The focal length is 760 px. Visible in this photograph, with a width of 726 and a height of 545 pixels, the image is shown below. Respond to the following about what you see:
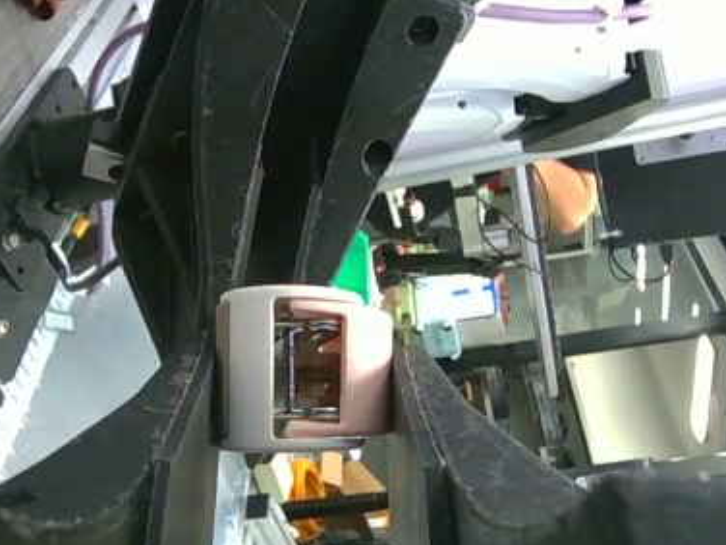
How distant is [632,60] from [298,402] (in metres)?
0.378

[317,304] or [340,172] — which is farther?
[340,172]

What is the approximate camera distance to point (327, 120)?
189 millimetres

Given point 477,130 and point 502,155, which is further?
point 502,155

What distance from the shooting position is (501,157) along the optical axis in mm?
790

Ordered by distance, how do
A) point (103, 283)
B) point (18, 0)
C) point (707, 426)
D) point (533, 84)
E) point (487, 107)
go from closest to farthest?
point (533, 84) → point (487, 107) → point (18, 0) → point (103, 283) → point (707, 426)

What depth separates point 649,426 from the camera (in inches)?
178.60

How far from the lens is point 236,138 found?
0.175m

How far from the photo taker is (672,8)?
2.549 ft

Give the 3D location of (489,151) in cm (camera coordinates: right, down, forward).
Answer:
(12.8, -12.4, 78.5)

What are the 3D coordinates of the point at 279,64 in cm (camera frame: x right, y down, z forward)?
(-2.0, -4.8, 17.4)

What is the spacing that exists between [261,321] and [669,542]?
98 mm

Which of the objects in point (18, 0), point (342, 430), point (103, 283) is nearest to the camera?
point (342, 430)

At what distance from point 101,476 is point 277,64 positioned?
12.0 cm

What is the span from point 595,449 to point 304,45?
468.6cm

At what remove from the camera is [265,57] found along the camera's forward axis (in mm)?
173

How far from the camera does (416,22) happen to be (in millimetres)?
185

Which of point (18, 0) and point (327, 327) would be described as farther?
point (18, 0)

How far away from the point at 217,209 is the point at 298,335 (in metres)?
0.058

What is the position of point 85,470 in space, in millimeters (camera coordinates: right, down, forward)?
(-29, 21, 77)

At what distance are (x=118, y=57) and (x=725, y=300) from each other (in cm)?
452.9

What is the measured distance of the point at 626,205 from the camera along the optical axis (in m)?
1.028

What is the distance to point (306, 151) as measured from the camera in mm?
193
